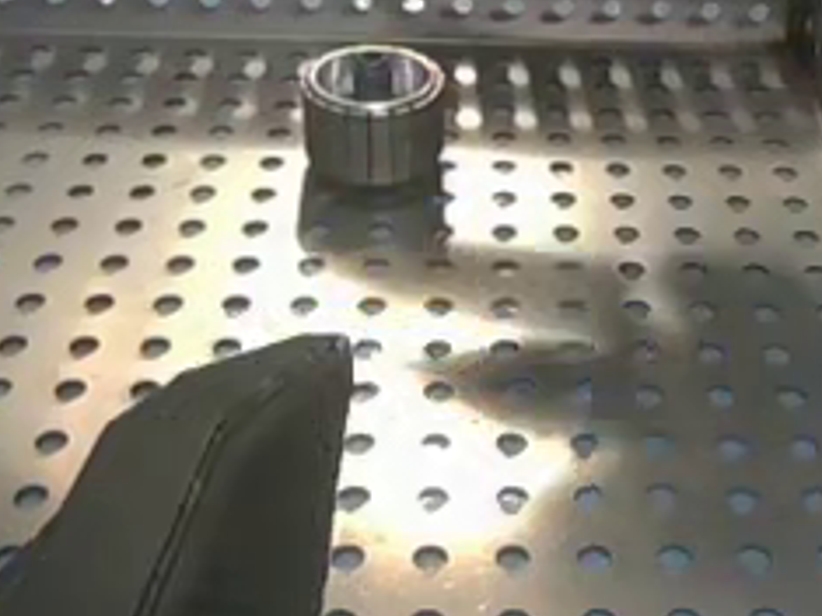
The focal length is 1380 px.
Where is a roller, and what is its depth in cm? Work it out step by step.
Location: (372, 117)
Opposite edges: (306, 119), (442, 119)
Apparent size = 442 - 306 = 136 px
Physical size: about 3.3 cm
Distance from the camera = focal length * physical size / apparent size = 1380 * 3.3 / 136 = 33.5 cm
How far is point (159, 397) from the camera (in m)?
0.09
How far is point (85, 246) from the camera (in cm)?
31.0
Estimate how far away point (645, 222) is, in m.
0.33
